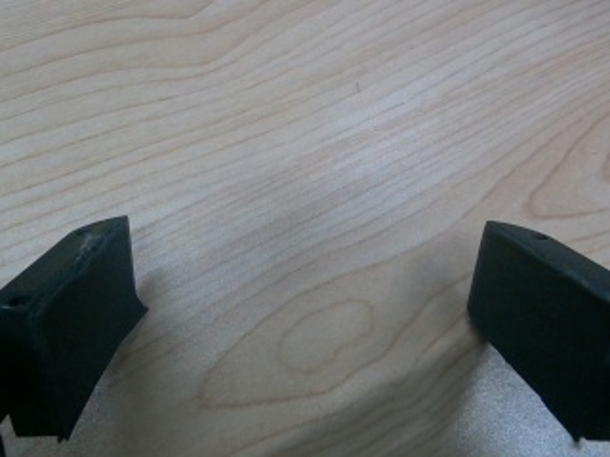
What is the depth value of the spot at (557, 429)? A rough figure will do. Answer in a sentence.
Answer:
The depth of the spot at (557, 429) is 9 centimetres.
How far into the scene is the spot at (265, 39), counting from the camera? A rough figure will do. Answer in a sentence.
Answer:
The range from the camera to the spot at (265, 39) is 14 centimetres.
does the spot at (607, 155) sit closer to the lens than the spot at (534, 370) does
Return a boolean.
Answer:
false
